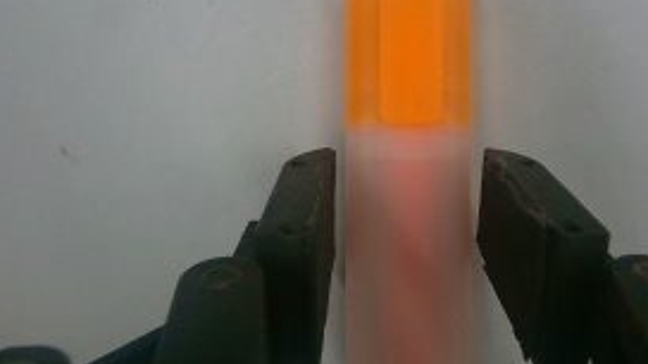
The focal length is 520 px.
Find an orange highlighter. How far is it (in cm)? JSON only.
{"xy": [408, 229], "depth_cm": 8.8}
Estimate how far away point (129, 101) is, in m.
0.122
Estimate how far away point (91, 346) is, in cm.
12.0
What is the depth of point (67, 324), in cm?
12.0
